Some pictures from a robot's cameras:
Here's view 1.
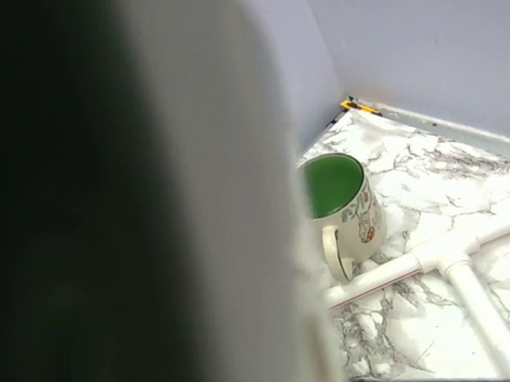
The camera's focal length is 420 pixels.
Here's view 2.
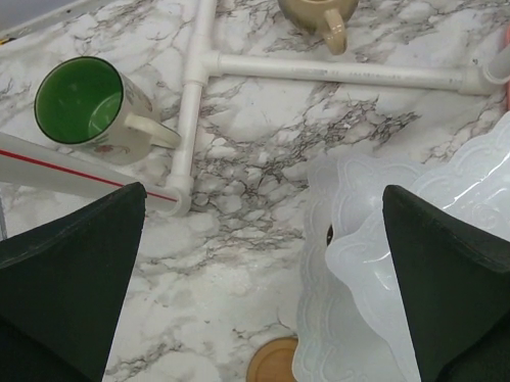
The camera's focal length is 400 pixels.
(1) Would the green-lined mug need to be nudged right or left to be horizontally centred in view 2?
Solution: right
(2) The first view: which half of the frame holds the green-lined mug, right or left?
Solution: right
